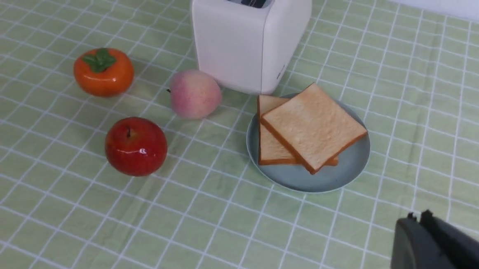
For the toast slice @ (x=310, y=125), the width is 11.1 centimeters.
